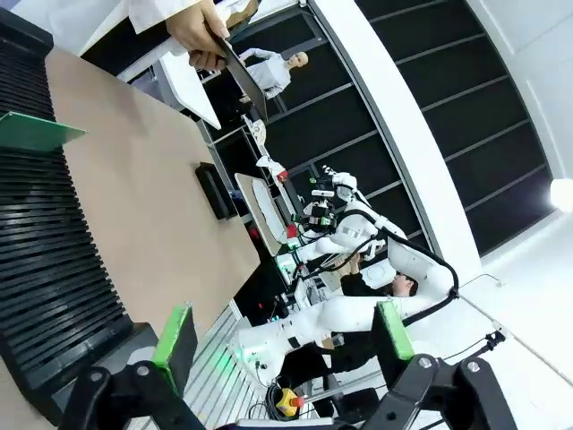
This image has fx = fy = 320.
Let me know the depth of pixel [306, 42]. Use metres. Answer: 4.53 metres.
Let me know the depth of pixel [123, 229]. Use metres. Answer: 0.46 metres.
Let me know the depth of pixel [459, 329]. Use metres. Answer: 3.73 metres.
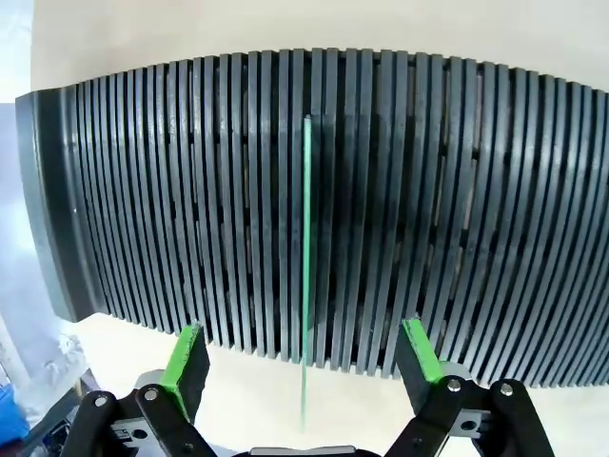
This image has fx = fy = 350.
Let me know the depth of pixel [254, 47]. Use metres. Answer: 0.17 metres.
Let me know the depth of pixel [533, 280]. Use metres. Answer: 0.15 metres.
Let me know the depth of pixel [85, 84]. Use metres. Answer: 0.18 metres.
